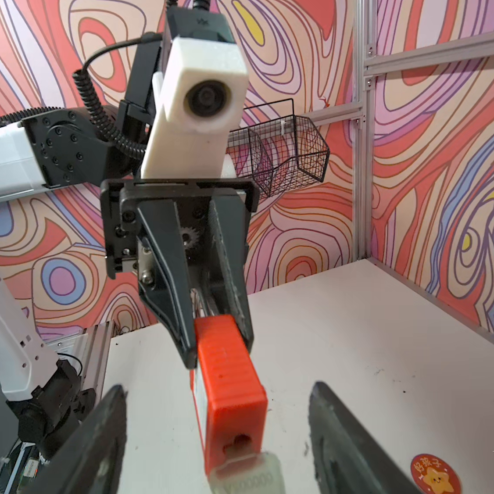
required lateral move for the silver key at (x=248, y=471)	right
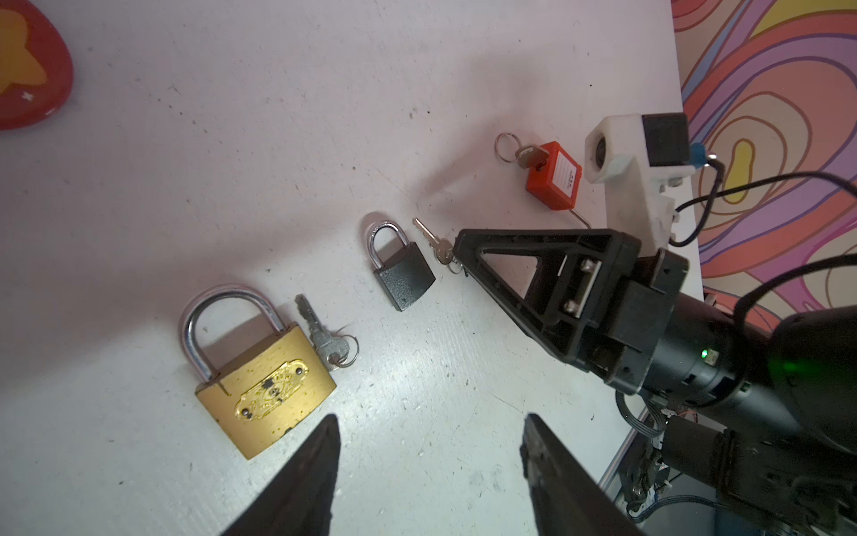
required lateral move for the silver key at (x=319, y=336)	left
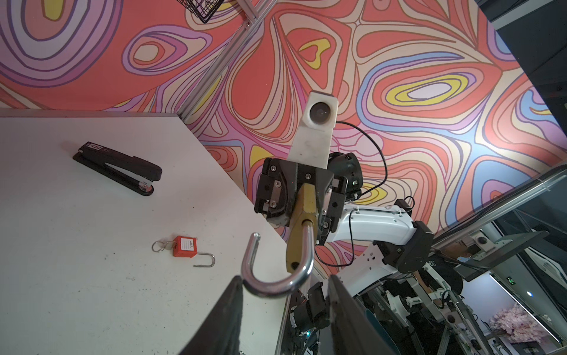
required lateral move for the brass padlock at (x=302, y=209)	right
